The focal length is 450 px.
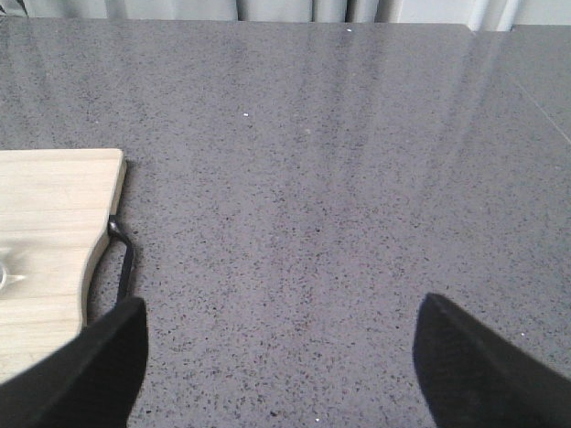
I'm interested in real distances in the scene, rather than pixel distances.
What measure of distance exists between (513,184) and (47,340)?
1.320 feet

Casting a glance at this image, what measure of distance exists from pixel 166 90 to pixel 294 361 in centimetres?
35.0

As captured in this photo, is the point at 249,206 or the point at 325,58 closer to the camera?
the point at 249,206

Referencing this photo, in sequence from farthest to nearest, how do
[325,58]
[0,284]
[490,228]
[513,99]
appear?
[325,58] > [513,99] > [490,228] > [0,284]

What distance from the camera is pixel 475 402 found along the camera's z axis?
8.6 centimetres

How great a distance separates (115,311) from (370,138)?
396mm

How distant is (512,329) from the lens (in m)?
0.313

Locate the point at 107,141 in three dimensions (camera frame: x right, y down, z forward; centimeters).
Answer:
(-17.3, -7.1, 43.8)

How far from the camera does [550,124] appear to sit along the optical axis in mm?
500

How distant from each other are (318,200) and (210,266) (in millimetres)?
115

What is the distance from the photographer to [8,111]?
18.29 inches

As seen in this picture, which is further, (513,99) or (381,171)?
(513,99)

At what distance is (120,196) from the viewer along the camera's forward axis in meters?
0.386

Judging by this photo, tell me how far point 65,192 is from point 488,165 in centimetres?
38.6

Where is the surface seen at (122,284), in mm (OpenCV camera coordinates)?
(-111, 48, 309)

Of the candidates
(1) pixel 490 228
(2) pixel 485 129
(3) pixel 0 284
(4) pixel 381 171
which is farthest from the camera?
(2) pixel 485 129

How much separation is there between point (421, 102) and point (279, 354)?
0.357m

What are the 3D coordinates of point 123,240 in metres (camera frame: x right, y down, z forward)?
(-0.122, 0.020, 0.340)

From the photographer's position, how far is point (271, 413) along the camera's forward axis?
0.265 metres

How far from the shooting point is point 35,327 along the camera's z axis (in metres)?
0.278

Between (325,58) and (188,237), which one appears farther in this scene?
(325,58)

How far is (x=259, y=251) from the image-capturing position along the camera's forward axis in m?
0.351

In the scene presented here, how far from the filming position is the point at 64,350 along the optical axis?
0.286 feet
